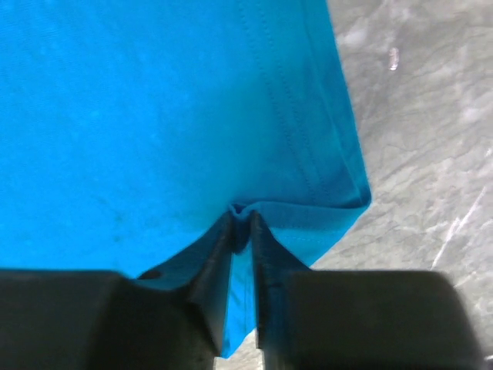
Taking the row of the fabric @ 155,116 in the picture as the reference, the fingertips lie below it.
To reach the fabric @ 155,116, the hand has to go left.
